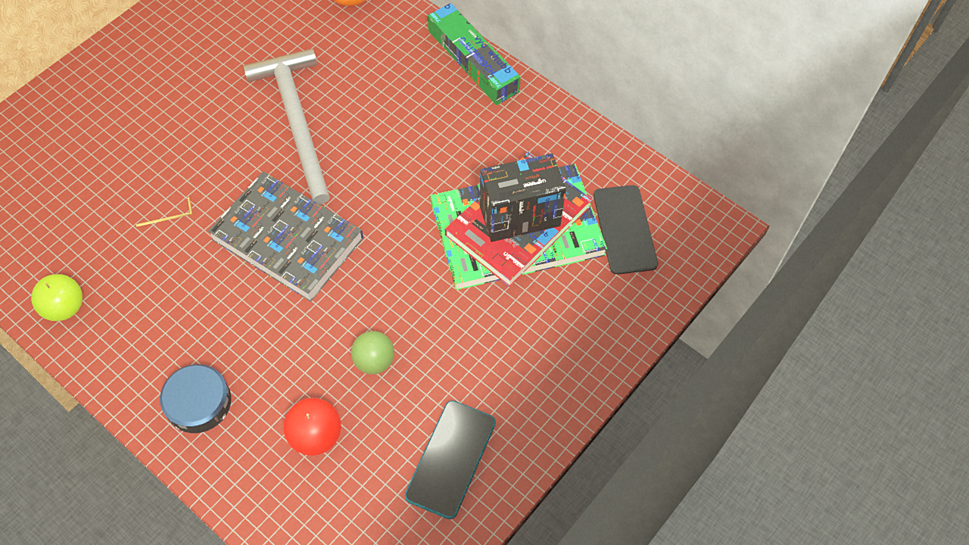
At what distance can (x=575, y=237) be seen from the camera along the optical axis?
1.414 m

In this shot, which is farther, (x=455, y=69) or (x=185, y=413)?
(x=455, y=69)

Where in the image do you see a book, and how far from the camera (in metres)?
[286, 235], 1.403 metres

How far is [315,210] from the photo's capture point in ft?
4.670

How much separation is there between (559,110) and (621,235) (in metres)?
0.243

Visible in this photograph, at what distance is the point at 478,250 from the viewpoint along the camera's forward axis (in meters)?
1.380

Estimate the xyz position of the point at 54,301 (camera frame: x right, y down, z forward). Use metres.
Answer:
(-0.566, 0.038, 1.319)

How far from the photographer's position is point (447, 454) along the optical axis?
127.2cm

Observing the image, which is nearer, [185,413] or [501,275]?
[185,413]

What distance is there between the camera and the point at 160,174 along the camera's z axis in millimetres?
1479

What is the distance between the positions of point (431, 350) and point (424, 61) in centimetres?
49.9

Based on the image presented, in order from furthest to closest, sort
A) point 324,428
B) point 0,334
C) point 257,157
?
1. point 0,334
2. point 257,157
3. point 324,428

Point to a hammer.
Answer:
(294, 112)

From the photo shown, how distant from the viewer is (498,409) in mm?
1310

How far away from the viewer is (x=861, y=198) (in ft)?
2.740

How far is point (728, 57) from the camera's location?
1548 millimetres

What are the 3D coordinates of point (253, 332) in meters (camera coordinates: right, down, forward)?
(-0.313, 0.082, 1.359)

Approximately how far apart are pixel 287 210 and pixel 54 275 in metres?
0.320

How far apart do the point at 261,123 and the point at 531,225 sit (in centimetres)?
46.1
